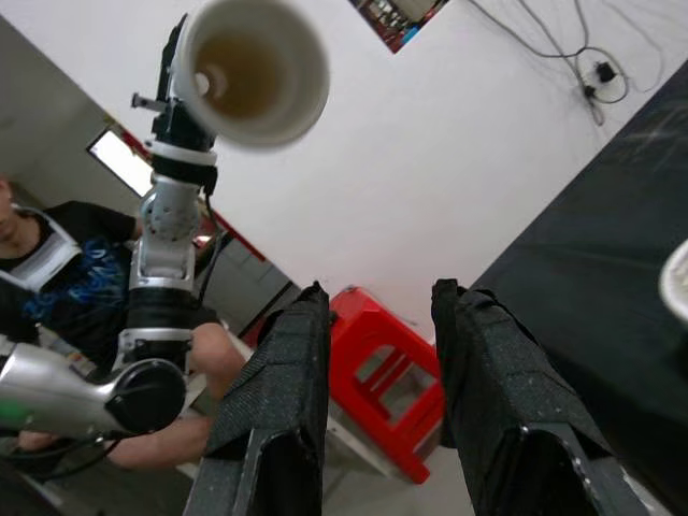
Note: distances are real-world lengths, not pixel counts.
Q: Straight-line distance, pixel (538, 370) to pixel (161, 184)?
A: 35.7 centimeters
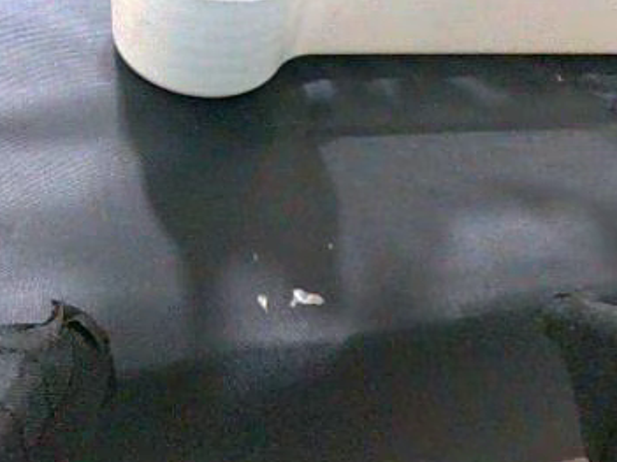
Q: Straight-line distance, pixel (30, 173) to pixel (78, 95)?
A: 3.3 centimeters
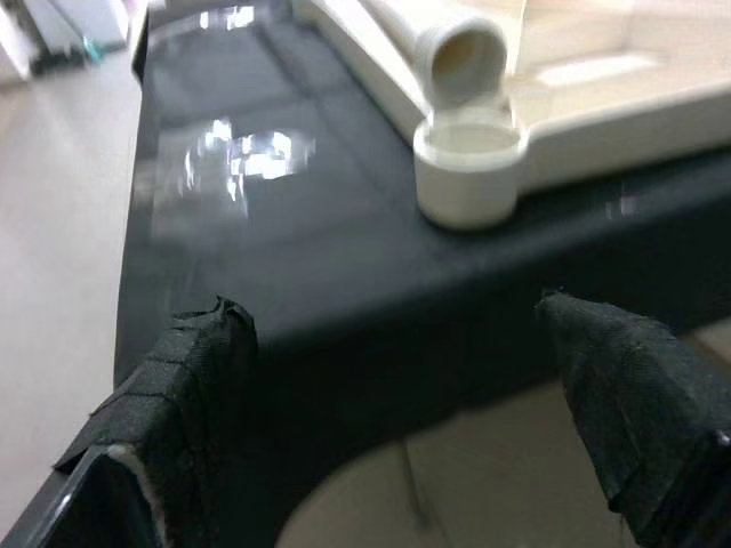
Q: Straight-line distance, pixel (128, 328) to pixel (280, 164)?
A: 15.0 centimeters
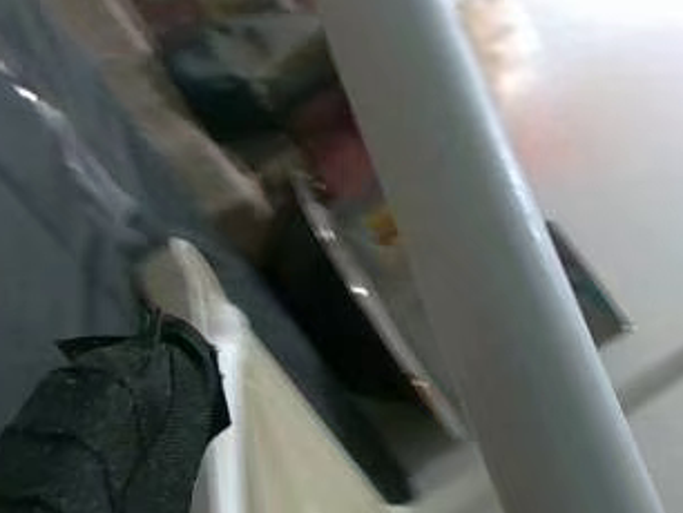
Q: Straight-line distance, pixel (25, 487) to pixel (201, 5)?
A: 121.4 centimeters
